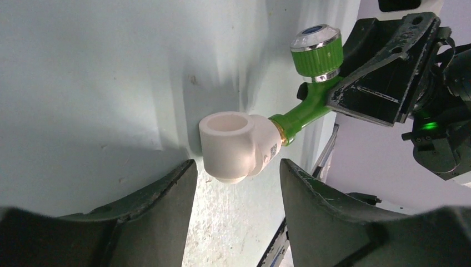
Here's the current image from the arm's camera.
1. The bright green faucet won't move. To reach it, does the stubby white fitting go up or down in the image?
Up.
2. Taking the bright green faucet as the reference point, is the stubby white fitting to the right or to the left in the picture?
Left.
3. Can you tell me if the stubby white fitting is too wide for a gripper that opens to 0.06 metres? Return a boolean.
False
